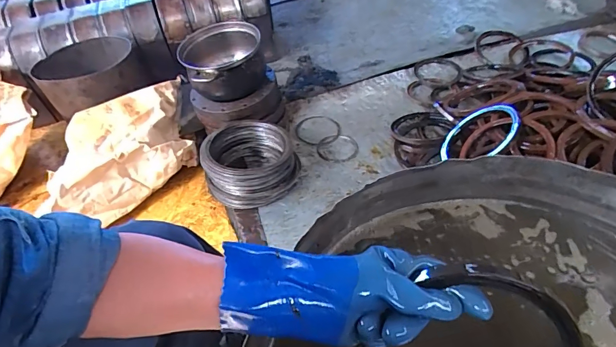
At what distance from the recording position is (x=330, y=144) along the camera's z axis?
3.751 feet

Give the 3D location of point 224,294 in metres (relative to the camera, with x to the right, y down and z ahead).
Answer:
(-0.070, 0.100, 0.324)

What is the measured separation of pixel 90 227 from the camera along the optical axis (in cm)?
31.6

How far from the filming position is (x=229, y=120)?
3.446 feet

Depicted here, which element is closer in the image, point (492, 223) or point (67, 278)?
point (67, 278)

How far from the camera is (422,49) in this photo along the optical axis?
1.57 meters

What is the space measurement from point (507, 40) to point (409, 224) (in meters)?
1.32

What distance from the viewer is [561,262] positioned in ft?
1.72

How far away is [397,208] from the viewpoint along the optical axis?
58.9 centimetres

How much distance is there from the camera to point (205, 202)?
3.411ft

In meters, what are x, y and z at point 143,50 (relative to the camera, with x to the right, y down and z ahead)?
(-0.589, -0.439, 1.392)

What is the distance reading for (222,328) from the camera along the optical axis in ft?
1.11

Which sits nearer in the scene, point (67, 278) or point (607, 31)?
point (67, 278)

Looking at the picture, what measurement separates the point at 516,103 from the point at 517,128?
200mm

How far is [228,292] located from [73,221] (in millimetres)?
139

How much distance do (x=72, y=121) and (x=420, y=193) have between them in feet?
3.08

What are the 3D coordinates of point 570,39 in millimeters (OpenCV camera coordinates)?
(990, -505, 1467)

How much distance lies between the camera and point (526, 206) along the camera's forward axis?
57.8 centimetres

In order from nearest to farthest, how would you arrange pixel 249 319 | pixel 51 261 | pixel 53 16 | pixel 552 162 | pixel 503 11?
pixel 51 261 → pixel 249 319 → pixel 552 162 → pixel 53 16 → pixel 503 11

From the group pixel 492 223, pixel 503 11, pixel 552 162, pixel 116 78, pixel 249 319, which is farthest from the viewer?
pixel 503 11

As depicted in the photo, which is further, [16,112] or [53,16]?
[53,16]

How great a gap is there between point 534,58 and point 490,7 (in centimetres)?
53.4

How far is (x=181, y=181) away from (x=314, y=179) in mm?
380
